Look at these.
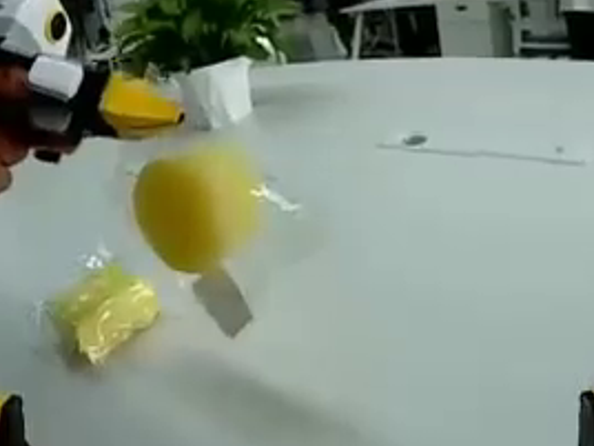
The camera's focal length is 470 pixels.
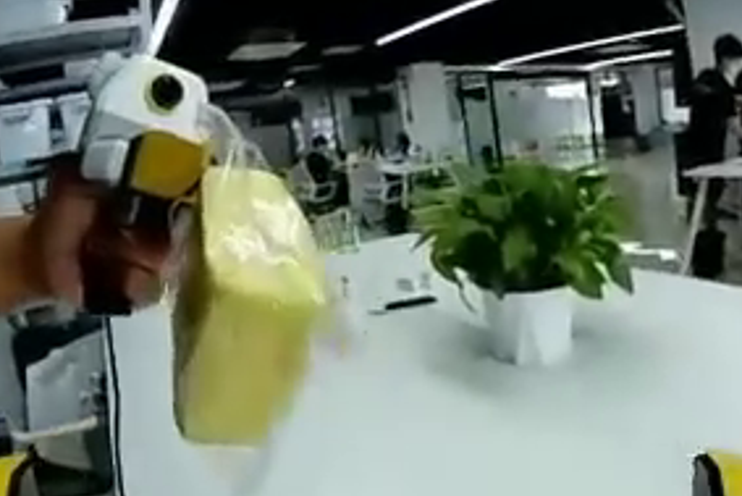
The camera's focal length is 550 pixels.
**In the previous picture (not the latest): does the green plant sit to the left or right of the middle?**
left

